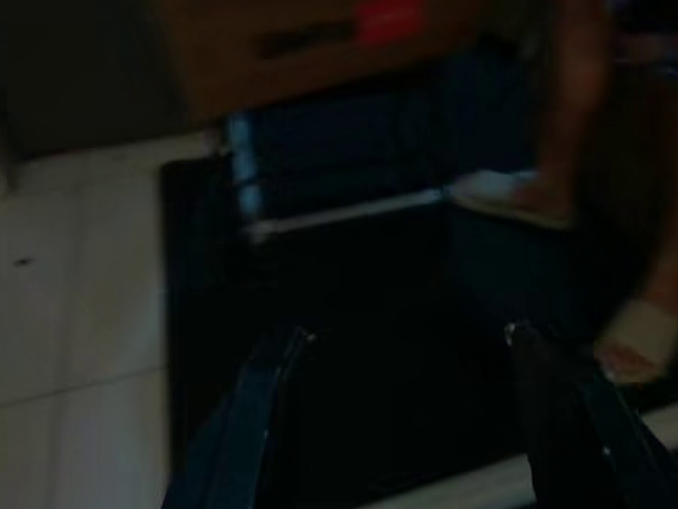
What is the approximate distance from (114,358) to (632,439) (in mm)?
1035

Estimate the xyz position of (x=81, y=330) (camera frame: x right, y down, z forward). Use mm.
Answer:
(-459, 136, 1051)

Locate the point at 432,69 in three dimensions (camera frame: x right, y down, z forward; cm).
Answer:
(14.4, -28.4, 88.7)

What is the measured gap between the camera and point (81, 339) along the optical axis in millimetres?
1038

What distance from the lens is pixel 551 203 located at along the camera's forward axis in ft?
3.529

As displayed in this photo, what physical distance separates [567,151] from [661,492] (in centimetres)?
103.4

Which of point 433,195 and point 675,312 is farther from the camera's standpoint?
point 433,195

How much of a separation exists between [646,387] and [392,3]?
0.690m

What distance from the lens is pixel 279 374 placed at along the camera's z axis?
0.088 meters

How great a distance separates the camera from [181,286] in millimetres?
1099

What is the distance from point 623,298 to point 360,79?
59.3 centimetres

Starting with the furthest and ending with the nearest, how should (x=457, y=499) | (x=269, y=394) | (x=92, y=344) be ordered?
(x=92, y=344)
(x=457, y=499)
(x=269, y=394)

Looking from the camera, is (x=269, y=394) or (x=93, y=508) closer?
(x=269, y=394)

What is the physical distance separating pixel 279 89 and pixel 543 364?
75.0cm

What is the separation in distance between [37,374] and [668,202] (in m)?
1.059

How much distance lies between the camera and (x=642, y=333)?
0.878 m

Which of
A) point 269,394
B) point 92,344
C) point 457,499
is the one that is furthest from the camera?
point 92,344

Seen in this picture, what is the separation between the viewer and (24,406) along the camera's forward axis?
3.153 ft

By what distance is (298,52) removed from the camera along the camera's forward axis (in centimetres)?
76.6

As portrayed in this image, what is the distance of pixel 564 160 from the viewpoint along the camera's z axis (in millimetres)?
1017

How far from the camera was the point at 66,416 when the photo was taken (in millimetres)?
941

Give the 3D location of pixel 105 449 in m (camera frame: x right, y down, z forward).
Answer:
(-0.359, 0.300, 0.898)

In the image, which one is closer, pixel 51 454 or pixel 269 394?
pixel 269 394
